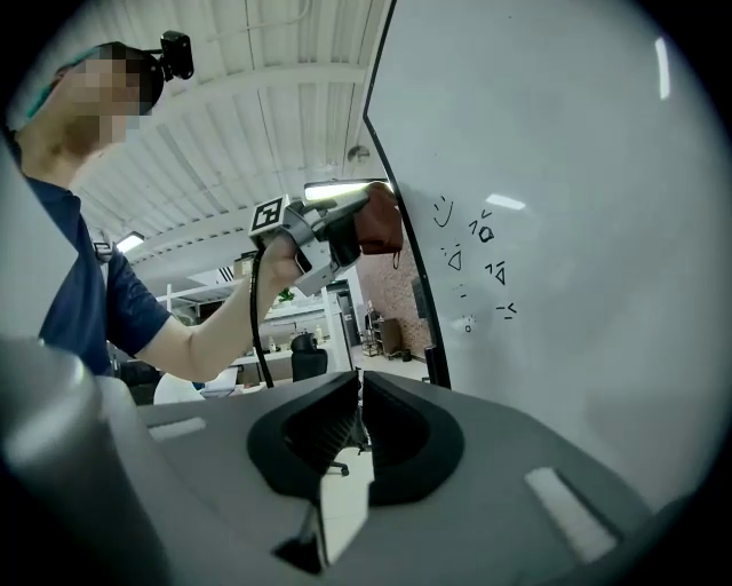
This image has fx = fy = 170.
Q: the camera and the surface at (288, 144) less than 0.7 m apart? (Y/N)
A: N
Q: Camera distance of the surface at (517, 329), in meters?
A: 0.13 m
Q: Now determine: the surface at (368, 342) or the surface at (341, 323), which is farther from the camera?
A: the surface at (368, 342)
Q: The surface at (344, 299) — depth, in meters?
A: 7.02 m
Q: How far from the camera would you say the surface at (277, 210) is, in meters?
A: 0.23 m
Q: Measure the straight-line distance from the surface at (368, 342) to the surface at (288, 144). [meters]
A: 5.55 m
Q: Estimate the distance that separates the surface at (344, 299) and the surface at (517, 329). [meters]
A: 6.93 m
